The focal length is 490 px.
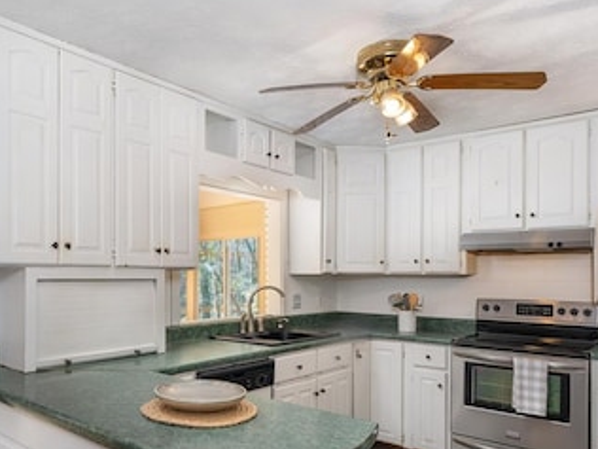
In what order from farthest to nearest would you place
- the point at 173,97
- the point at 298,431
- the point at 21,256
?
the point at 173,97 > the point at 21,256 > the point at 298,431

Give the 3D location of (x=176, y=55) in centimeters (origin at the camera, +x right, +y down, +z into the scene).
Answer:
(-64, -84, 257)

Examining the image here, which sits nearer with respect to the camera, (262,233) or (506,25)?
(506,25)

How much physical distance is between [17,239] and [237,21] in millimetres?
1355

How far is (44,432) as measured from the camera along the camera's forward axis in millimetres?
1457

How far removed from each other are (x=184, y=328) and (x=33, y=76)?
1.78m

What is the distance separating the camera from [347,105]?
8.11 ft

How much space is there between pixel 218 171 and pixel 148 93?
0.70 metres

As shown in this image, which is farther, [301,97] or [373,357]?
[373,357]

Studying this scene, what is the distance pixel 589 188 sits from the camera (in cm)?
382

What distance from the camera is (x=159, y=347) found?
109 inches

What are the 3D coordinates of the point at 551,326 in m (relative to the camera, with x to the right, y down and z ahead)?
(1.81, 0.79, 3.97)

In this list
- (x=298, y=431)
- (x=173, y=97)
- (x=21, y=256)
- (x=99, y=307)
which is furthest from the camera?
(x=173, y=97)

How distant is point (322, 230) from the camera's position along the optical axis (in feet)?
14.0

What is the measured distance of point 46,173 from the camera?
216 cm

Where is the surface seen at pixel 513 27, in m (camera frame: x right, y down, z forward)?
(0.90, -0.83, 2.52)

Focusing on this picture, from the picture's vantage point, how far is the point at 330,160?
4.44m

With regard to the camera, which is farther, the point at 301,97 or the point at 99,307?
the point at 301,97

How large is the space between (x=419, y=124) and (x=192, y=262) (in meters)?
1.44

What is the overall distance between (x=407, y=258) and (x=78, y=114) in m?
2.90

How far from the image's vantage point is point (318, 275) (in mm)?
4535

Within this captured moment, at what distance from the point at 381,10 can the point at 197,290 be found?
86.1 inches

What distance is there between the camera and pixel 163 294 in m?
2.81
